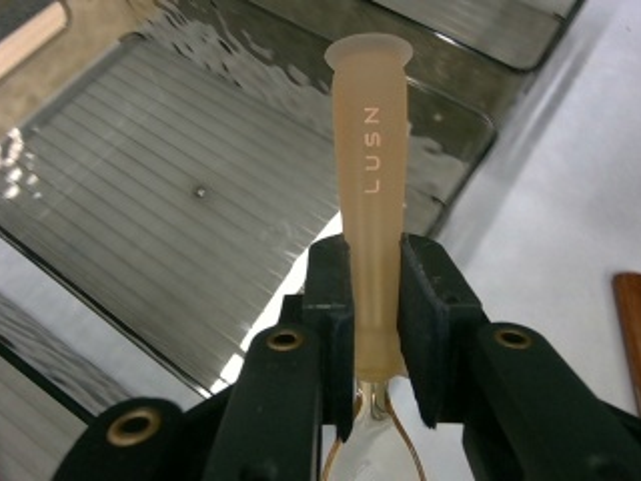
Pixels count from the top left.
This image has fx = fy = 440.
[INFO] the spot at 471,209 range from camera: 251 millimeters
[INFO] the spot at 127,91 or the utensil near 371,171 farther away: the spot at 127,91
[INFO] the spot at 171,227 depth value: 250 millimeters
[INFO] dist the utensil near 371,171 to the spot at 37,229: 238 millimeters
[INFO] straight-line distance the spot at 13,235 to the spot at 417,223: 228 millimeters
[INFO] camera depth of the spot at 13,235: 249 millimeters
